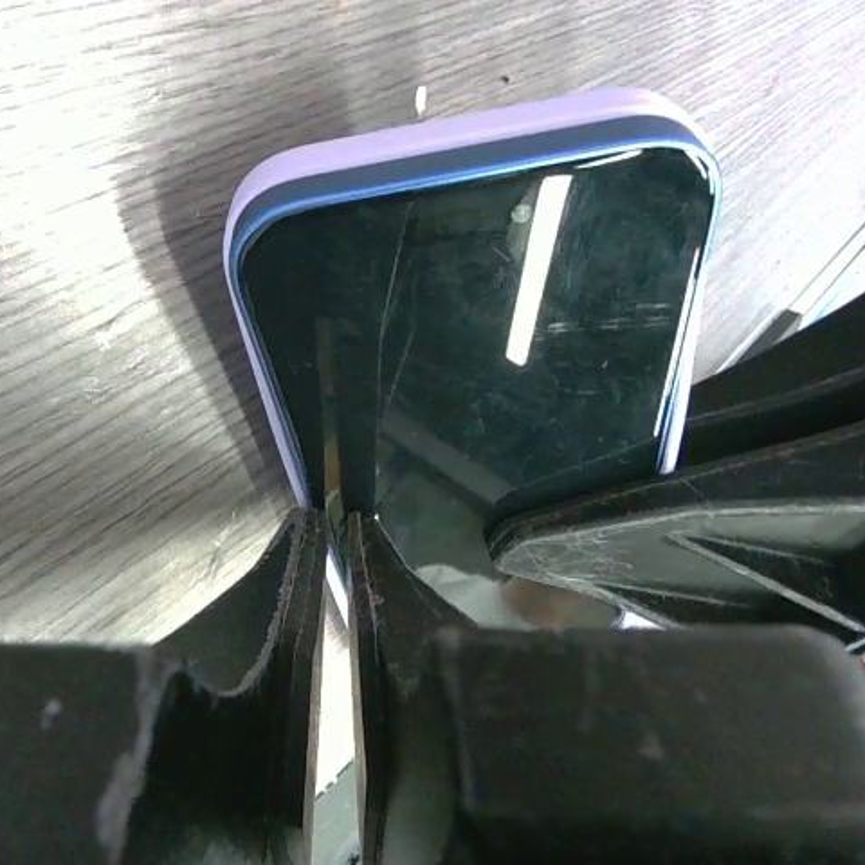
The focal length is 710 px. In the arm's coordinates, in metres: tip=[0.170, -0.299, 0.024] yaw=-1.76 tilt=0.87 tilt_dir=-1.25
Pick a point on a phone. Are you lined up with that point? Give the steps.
Phone: at (465, 292)
Where the gripper would land, going straight down: (288, 497)
Error right in the picture ≈ 0.002 m
Error up in the picture ≈ 0.055 m
Picture right, in the arm's axes = (cos(yaw), sin(yaw)) = (cos(-1.76), sin(-1.76)) = (-0.188, -0.982)
Picture up, in the arm's axes = (-sin(yaw), cos(yaw)) = (0.982, -0.188)
Move = error right × picture right + error up × picture up = 0.002 × (-0.188, -0.982) + 0.055 × (0.982, -0.188) = (0.054, -0.012) m
New position = tip + move = (0.170, -0.299) + (0.054, -0.012) = (0.224, -0.311) m
Length of the move = √(0.054² + (-0.012)²) = 0.055 m
Lined up (within 0.02 m)? 0.055 ≥ 0.02, so no
